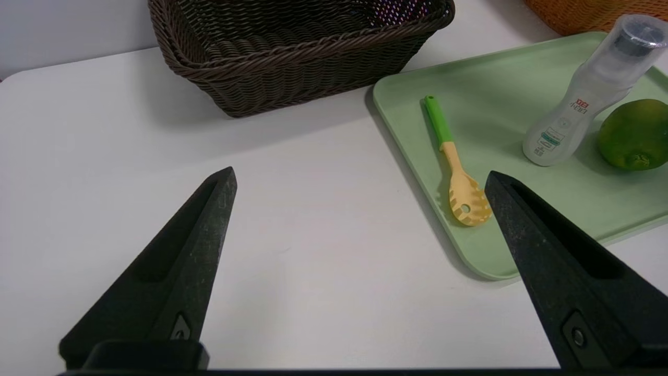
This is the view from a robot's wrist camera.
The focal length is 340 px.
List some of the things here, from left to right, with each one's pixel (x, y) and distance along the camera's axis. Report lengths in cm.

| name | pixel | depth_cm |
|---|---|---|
| dark brown wicker basket | [251, 57] | 29.7 |
| yellow slotted spoon | [469, 204] | 32.5 |
| green tray | [488, 103] | 41.1 |
| green fruit | [634, 137] | 32.8 |
| clear plastic bottle | [634, 42] | 24.1 |

